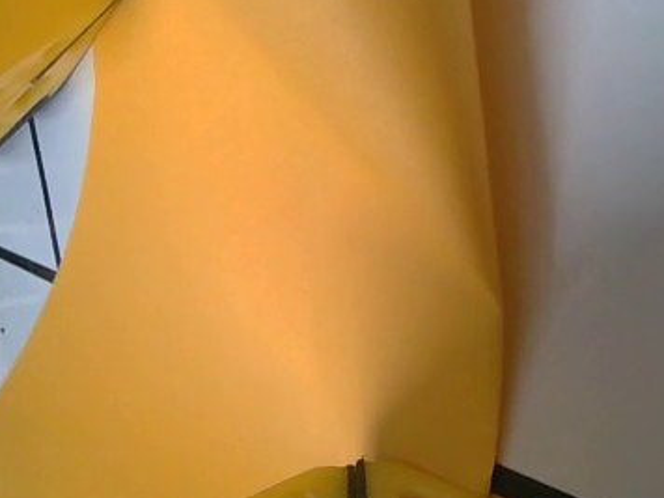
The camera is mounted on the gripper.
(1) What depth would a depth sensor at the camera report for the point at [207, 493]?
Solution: approximately 138 millimeters
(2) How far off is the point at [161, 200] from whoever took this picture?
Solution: approximately 123 millimeters
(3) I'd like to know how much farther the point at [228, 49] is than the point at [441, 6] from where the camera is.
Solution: approximately 30 millimeters
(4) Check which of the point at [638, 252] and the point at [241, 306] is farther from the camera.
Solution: the point at [241, 306]
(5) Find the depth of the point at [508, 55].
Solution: approximately 65 millimeters
